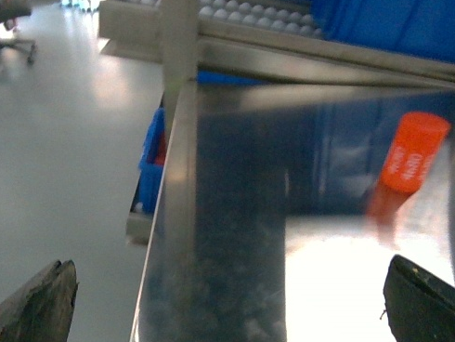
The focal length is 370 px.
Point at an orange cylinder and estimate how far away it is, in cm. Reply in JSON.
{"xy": [422, 132], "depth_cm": 39.4}
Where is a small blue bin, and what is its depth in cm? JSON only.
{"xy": [151, 172], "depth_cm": 96.5}
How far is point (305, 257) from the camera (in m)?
0.351
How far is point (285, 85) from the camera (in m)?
0.713
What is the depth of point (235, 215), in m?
0.402
